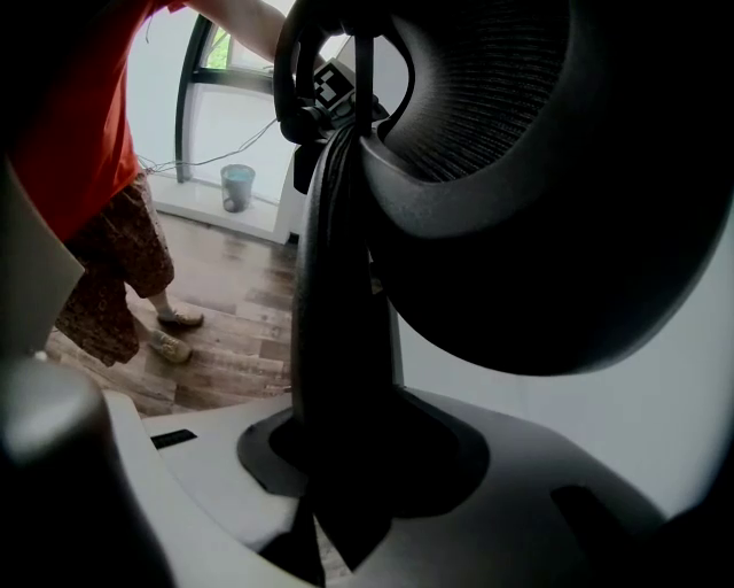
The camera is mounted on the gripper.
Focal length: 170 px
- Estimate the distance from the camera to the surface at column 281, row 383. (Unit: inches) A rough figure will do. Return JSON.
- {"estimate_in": 30}
